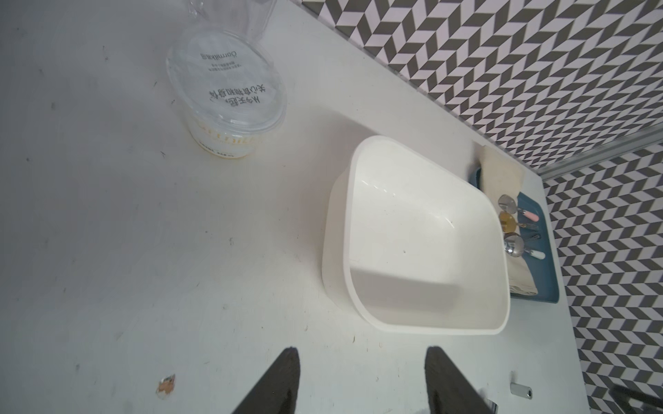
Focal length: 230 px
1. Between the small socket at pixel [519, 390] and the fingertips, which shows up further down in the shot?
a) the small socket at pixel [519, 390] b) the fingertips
a) the small socket at pixel [519, 390]
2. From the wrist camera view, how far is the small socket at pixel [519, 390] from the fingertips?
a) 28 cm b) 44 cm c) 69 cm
b) 44 cm
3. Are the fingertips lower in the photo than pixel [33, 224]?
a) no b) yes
b) yes
